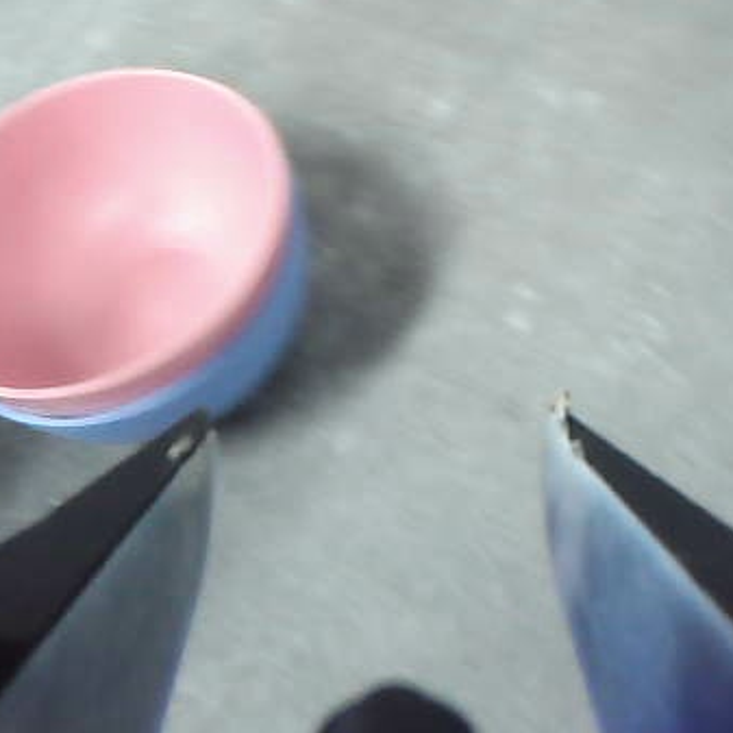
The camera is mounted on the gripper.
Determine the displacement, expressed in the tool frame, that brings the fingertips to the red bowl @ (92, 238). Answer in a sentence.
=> Go 12.6 cm left, 8.1 cm down and 28.8 cm forward.
